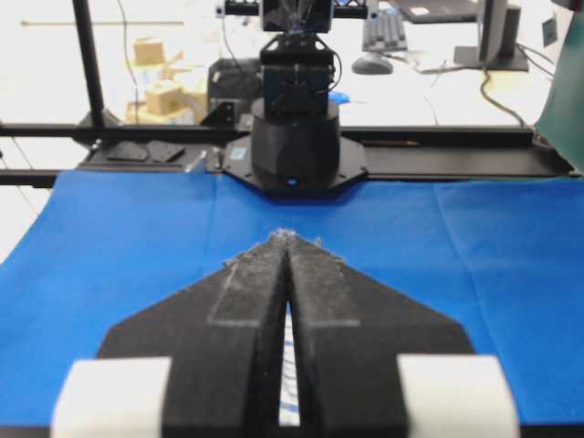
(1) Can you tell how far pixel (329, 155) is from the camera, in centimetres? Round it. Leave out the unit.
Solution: 86
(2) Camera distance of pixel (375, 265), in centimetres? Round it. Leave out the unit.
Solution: 67
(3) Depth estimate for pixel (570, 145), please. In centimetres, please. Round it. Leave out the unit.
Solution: 91
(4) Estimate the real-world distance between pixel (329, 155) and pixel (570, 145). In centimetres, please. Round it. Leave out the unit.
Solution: 38
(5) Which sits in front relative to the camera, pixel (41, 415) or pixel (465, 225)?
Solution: pixel (41, 415)
